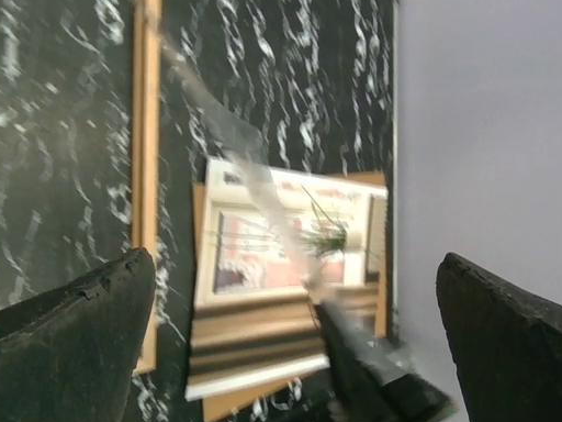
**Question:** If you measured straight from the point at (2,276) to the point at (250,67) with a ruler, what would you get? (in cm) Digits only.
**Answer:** 37.9

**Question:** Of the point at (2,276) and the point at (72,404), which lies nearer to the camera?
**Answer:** point at (72,404)

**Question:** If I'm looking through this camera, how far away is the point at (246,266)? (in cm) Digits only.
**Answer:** 63.9

